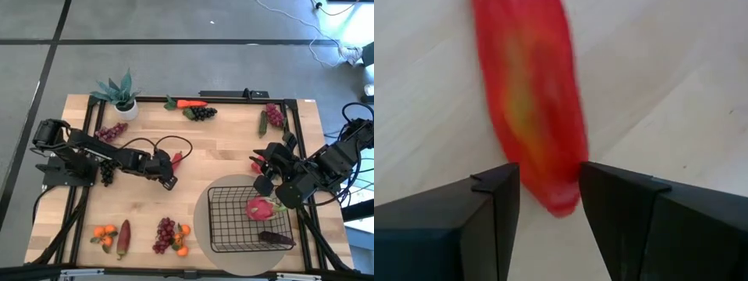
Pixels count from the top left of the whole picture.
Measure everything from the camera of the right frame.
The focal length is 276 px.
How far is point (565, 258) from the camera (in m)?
0.132
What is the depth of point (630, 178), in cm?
7.9
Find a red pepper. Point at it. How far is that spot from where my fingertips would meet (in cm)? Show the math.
Where the fingertips would meet: pixel (548, 178), depth ≈ 11.0 cm
Red pepper: pixel (529, 85), depth ≈ 11.7 cm
Ahead = object depth − fingertip depth = 11.7 − 11.0 = 0.7 cm
Right of the fingertips ≈ -0.7 cm
Down from the fingertips ≈ -3.8 cm
Straight-line distance = √(ahead² + right² + down²) = √(0.7² + (-0.7)² + (-3.8)²) = 3.9 cm
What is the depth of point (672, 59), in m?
0.153
